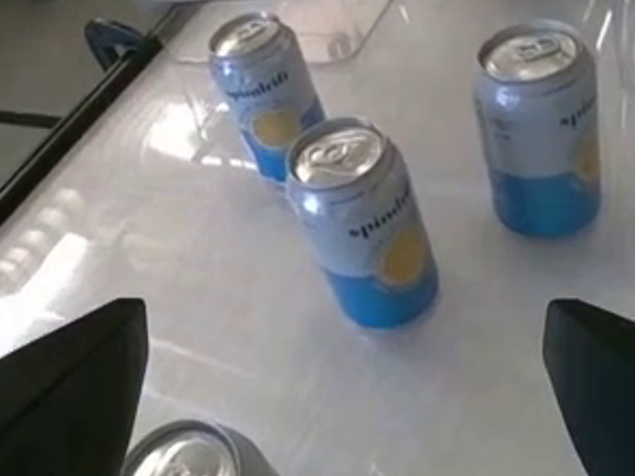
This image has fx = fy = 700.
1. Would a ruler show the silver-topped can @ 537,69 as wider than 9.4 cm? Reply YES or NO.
NO
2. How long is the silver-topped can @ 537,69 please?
Physically, the silver-topped can @ 537,69 is about 12.9 cm in length.
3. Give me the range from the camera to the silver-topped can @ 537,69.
From the lens, the silver-topped can @ 537,69 is about 35.9 cm away.
